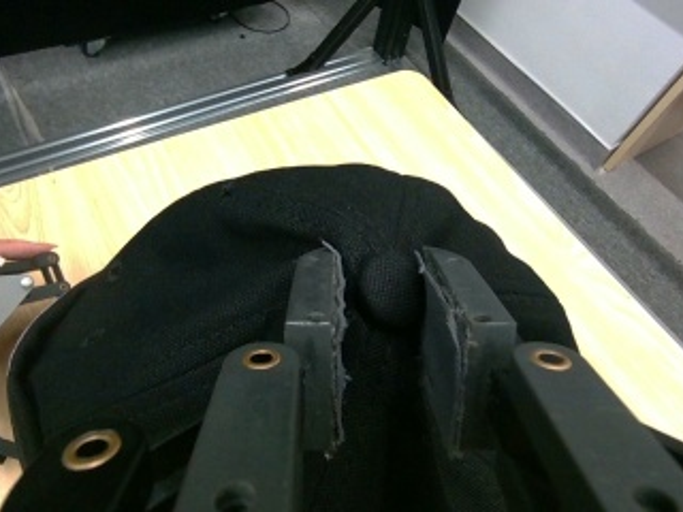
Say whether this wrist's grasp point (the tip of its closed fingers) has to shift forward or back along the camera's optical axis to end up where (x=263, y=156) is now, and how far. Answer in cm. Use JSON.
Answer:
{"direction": "forward", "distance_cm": 37.5}

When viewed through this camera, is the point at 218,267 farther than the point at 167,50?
No

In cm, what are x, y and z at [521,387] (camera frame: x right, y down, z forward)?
(2.5, 1.9, 6.5)

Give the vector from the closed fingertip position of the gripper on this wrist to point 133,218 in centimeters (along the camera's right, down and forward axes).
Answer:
(-20.0, -4.1, 31.4)

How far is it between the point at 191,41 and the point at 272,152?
1.243 metres

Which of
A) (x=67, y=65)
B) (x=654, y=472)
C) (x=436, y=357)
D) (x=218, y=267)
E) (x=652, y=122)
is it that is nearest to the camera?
(x=654, y=472)

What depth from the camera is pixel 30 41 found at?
4.087 feet

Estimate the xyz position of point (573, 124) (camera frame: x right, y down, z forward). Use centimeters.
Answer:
(71.5, -40.5, 142.6)

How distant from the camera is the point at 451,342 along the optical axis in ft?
0.261

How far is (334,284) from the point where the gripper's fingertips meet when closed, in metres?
0.023

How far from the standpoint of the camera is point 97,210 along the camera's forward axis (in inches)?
16.82

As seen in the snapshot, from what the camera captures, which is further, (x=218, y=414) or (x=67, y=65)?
(x=67, y=65)

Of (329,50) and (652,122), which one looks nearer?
(652,122)

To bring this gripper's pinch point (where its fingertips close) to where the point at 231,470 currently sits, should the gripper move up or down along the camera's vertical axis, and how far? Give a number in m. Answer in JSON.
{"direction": "down", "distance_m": 0.017}

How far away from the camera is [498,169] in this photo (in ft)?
1.727

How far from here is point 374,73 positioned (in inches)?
59.97

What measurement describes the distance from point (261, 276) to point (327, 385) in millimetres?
52

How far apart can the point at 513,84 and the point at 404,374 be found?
1652mm

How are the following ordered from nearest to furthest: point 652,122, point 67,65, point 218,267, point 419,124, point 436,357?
point 436,357
point 218,267
point 419,124
point 652,122
point 67,65

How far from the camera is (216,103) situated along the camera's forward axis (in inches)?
53.76

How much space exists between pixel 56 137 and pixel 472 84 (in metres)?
1.301

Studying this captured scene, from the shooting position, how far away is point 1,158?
1143 millimetres

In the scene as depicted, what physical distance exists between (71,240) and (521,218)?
438 mm

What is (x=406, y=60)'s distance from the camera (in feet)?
5.191

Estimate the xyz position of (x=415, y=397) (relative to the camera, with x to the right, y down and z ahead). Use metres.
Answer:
(0.016, 0.031, 0.103)

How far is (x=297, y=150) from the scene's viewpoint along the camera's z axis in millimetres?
499

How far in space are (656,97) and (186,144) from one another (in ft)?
4.122
